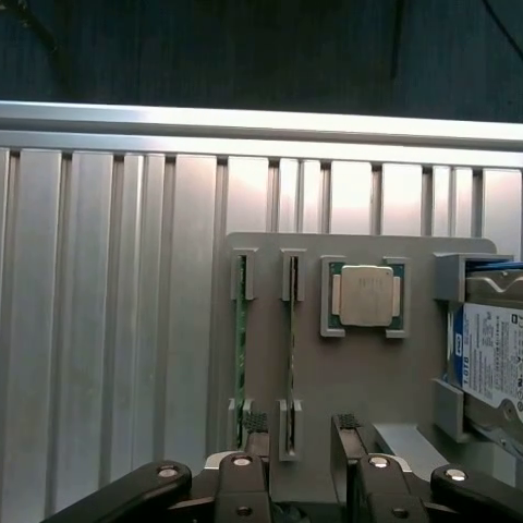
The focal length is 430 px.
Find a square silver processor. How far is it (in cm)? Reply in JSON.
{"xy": [366, 293], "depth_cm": 30.7}
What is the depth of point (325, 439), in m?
0.315
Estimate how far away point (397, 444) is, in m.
0.287
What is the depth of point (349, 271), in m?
0.307
